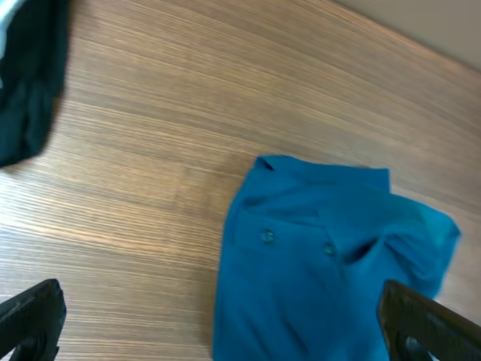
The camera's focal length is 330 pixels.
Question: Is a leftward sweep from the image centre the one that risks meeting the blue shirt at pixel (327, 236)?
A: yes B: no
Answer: B

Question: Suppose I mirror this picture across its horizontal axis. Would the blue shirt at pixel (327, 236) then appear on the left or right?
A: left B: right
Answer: B

